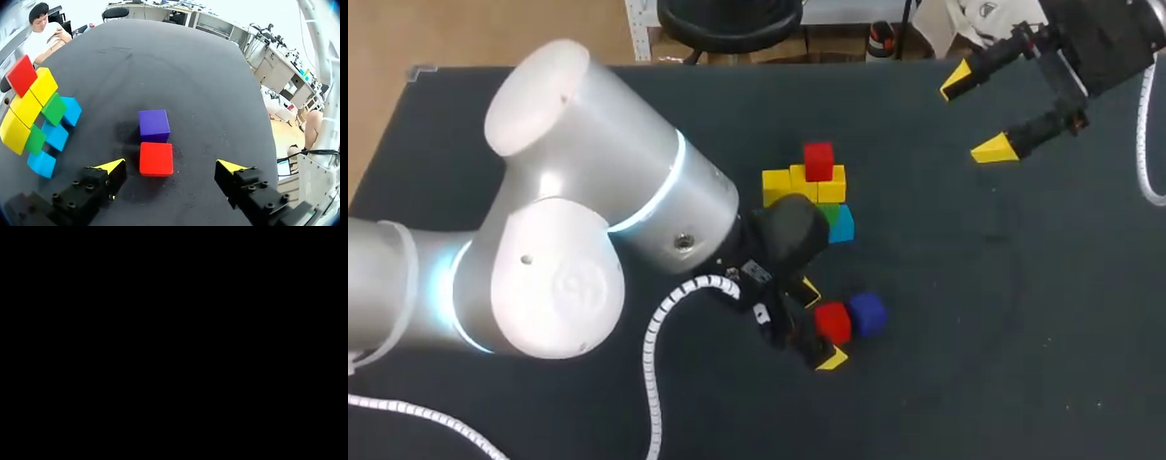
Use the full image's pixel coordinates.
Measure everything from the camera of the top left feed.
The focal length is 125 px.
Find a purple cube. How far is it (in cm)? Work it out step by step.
Location: (154, 125)
Opposite edges: (139, 126), (169, 126)
Apparent size = 169 - 139 = 30 px
Actual size ≈ 3.2 cm
Depth = focal length · actual size / apparent size = 125 · 3.2 / 30 = 13.3 cm
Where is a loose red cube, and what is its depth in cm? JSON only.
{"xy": [157, 158], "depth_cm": 11.1}
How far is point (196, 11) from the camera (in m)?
1.635
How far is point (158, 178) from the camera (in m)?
0.126
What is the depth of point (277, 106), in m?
1.267
